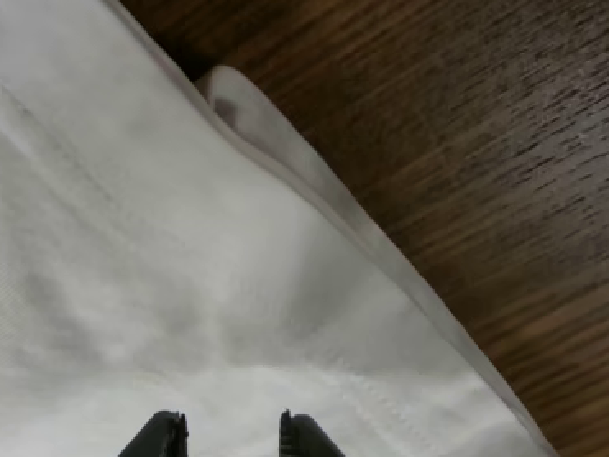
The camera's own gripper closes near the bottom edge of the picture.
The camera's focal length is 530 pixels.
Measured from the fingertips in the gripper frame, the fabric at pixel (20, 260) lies 42 mm left, 24 mm up and 22 mm forward.
